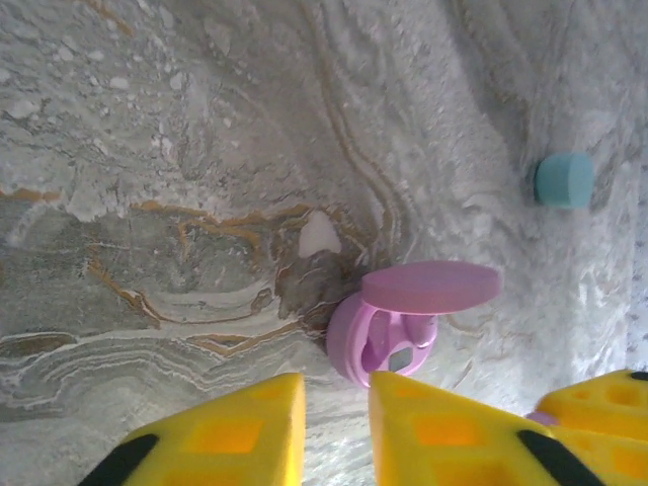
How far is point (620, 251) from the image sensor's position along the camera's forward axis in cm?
49.3

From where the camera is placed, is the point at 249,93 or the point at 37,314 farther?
the point at 249,93

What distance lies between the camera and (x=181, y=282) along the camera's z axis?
119mm

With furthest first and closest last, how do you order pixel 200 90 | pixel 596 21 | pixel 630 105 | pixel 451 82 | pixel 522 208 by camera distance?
pixel 630 105 > pixel 596 21 > pixel 522 208 > pixel 451 82 > pixel 200 90

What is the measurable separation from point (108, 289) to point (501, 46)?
25.3 cm

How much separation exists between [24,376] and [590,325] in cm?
49.4

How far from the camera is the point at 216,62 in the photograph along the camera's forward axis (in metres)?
0.121

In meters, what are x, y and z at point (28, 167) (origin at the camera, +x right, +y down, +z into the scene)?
(-0.070, -0.018, 0.092)

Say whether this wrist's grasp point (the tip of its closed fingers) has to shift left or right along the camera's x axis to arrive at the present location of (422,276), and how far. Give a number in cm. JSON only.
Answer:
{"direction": "right", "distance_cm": 3.2}

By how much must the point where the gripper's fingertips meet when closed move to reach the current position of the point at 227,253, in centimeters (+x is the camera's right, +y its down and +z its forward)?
(-3.4, -3.2, 3.6)

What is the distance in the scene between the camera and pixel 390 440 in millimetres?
62

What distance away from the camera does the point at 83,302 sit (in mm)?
102

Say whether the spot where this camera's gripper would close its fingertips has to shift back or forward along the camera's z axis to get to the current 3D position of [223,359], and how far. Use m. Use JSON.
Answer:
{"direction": "forward", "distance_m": 0.038}

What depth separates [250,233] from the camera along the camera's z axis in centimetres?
13.4

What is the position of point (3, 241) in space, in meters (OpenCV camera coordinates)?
(-0.075, 0.000, 0.090)

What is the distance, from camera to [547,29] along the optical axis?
0.944 feet

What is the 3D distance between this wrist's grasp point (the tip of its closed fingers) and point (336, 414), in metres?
0.086

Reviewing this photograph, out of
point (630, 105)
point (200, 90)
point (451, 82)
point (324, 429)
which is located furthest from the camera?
point (630, 105)

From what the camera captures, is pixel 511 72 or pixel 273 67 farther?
pixel 511 72

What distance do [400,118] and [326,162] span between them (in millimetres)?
51

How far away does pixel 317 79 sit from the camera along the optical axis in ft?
0.486

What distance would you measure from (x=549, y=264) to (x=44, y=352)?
343 millimetres

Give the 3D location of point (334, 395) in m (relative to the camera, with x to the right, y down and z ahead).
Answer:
(0.002, 0.064, 0.168)

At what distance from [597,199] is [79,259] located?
465 mm

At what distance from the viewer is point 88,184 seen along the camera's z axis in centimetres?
10.1

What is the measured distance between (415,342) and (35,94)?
0.153 m

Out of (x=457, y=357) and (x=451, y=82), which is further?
(x=457, y=357)
